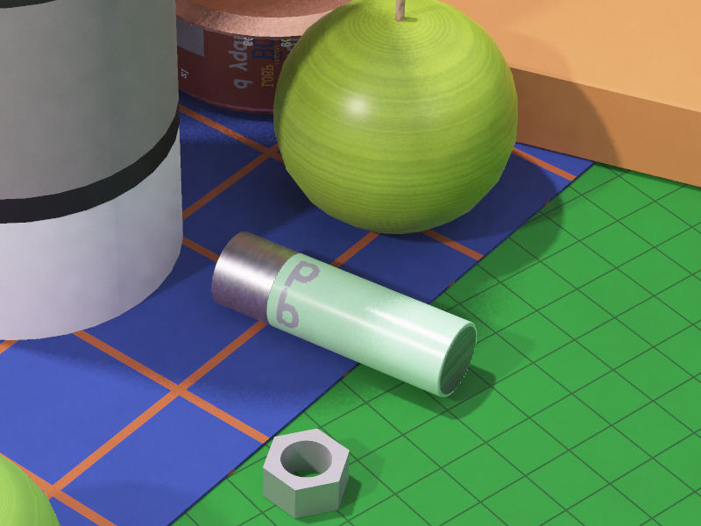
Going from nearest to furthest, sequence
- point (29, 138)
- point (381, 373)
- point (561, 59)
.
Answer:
point (29, 138) < point (381, 373) < point (561, 59)

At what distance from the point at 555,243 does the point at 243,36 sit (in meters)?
0.110

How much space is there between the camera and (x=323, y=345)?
0.590 m

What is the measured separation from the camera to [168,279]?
618 millimetres

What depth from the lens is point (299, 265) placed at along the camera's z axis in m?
0.591

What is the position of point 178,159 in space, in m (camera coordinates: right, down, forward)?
(-0.047, -0.028, 0.610)

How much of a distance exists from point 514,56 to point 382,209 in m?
0.078

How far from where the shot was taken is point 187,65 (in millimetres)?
671

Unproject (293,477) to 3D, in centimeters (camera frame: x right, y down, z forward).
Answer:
(-1.4, 5.2, 54.8)

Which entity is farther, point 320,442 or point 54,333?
point 54,333

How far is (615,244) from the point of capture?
0.636m

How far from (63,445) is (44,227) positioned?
5.6 centimetres

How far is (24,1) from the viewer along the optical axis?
0.531 meters

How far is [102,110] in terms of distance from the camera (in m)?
0.561

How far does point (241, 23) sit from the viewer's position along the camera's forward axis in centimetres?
65.6

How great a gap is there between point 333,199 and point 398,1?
0.056 m

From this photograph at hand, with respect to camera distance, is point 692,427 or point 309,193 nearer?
point 692,427
